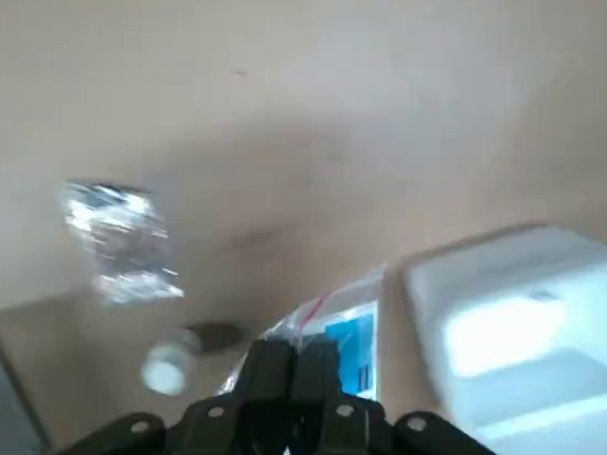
The estimated depth of point (x=300, y=247) from the camera is 37.9 cm.
Between point (x=79, y=164) and point (x=75, y=425), the greater distance from the camera belongs to point (x=75, y=425).
The distance from the camera to point (x=142, y=389) comes out to 41.6 cm.
Looking through the camera, point (x=341, y=286) is about 38.7 cm away.
